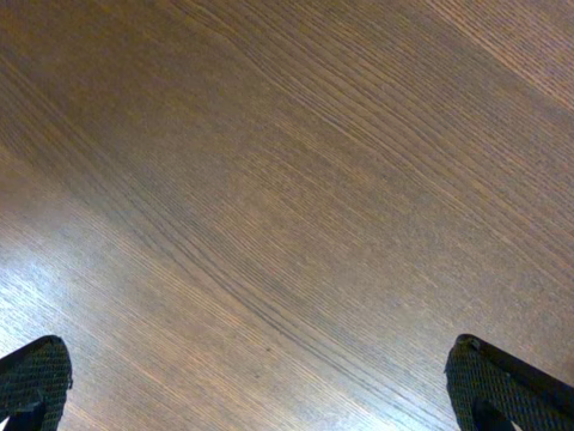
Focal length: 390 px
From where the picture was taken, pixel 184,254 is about 32 cm away.
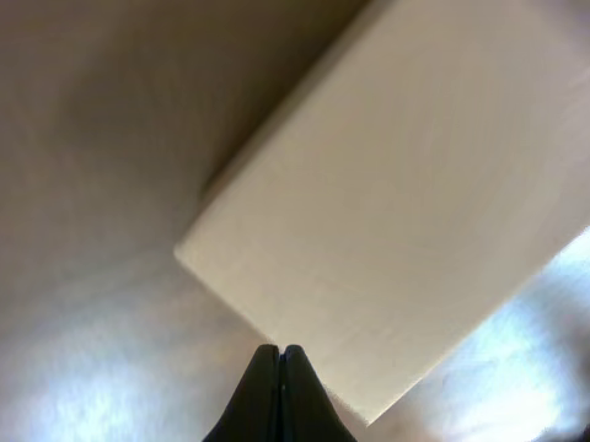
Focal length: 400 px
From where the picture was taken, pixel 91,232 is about 28 cm away.
